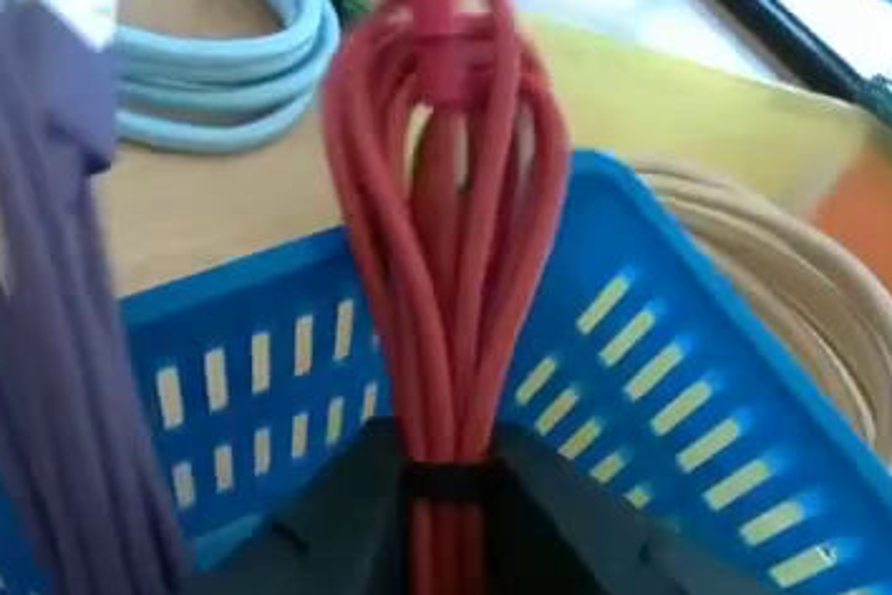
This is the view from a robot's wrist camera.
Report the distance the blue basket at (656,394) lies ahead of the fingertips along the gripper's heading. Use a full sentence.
Measured along the approach axis, the fingertips are short of the blue basket at (656,394) by 1.2 in.
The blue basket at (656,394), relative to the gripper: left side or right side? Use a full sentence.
To reach the blue basket at (656,394), the hand has to go right.
